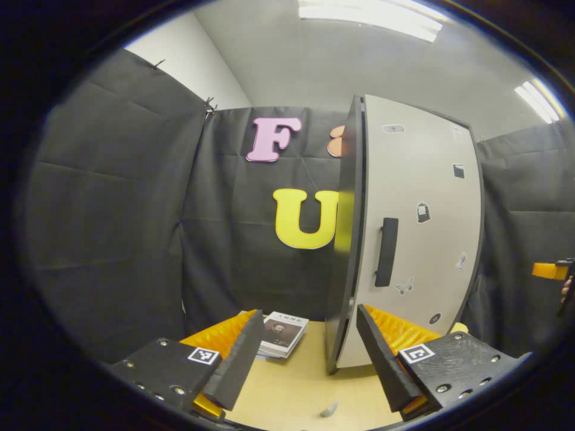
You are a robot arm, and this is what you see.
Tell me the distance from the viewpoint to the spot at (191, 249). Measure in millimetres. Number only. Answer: 926
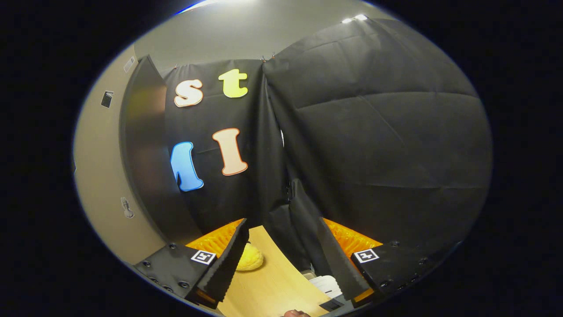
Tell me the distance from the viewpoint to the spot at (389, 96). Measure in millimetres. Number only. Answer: 338
